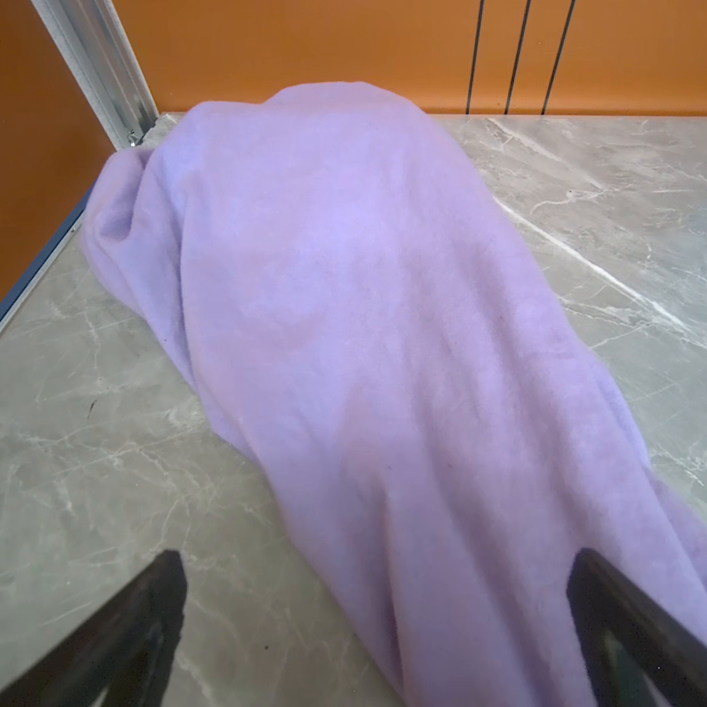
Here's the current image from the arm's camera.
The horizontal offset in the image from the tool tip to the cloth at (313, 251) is 3 centimetres to the left.
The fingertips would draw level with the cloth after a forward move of 15 centimetres.
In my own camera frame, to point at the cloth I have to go up.
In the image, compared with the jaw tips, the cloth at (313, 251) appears higher.
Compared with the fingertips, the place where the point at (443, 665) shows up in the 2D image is lower.
